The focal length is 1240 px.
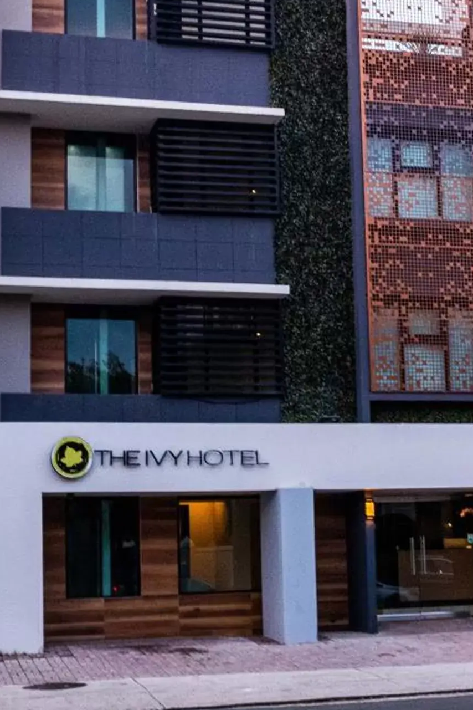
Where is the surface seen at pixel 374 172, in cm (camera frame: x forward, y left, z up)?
(2564, -285, 375)

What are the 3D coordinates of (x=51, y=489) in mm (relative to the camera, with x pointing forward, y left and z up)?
(22697, 3362, -2446)

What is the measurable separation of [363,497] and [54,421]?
6428 mm

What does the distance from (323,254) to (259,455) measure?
4399 mm

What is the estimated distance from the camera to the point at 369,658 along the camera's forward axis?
21038 millimetres

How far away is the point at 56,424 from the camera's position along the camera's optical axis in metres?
22.9

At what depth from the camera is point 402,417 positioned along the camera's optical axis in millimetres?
25224

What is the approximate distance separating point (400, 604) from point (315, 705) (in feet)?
35.7

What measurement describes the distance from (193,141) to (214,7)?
2922 millimetres

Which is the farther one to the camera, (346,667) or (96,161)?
(96,161)

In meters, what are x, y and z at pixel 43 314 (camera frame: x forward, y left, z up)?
(24.72, 3.79, 0.78)

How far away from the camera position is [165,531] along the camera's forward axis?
25201 millimetres

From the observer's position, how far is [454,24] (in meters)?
26.5

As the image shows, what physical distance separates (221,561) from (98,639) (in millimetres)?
2992

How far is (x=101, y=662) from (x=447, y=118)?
13174 mm

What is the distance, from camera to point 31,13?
25051mm

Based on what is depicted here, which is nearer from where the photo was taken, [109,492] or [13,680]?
[13,680]

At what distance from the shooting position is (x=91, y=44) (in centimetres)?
2468

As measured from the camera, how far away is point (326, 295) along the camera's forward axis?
82.8ft

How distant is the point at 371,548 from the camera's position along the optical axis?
81.4ft

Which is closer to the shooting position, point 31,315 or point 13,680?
point 13,680
